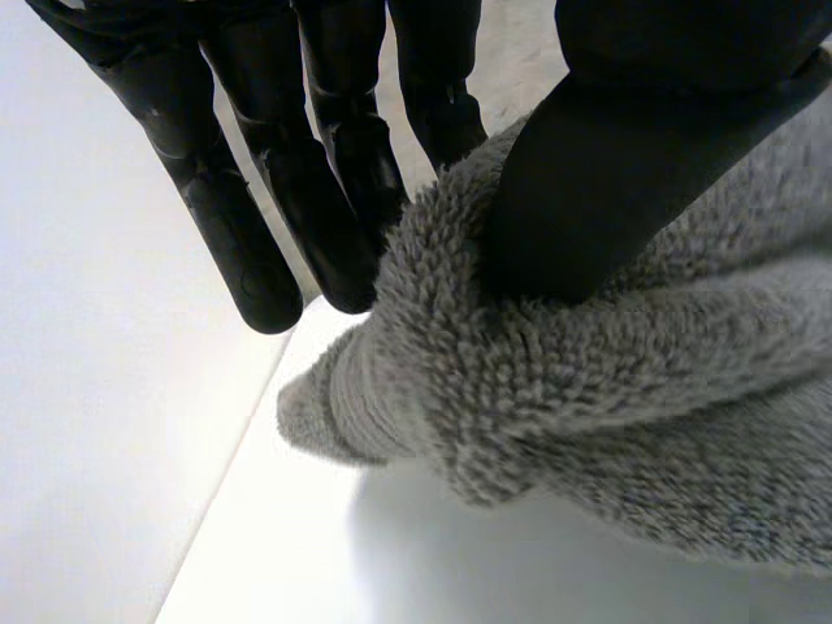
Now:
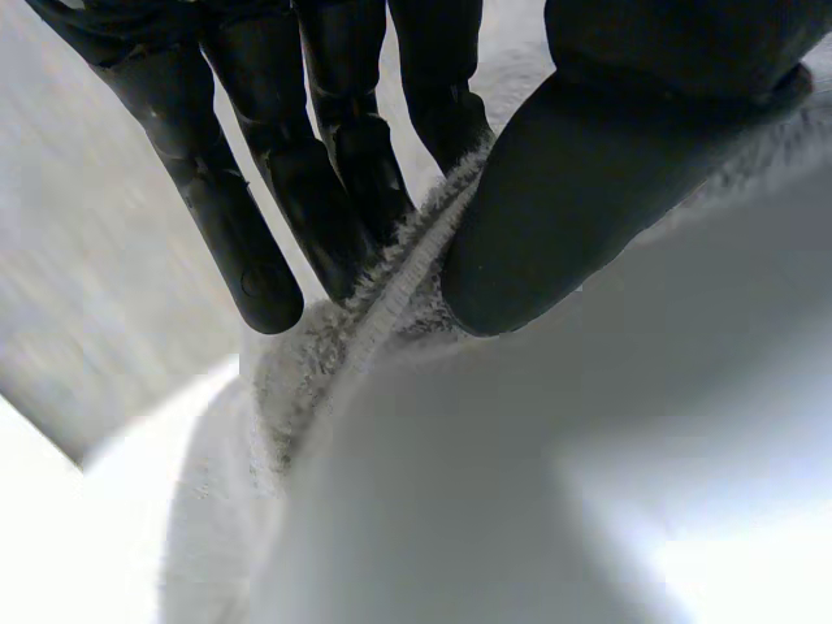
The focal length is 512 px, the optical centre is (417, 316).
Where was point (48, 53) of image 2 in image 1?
out of view
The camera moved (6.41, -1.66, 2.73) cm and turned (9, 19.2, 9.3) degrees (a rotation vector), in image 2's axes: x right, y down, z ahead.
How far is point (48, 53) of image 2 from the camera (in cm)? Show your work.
In image 1: out of view, so can't triangulate
Depth ≈ 51.5 cm
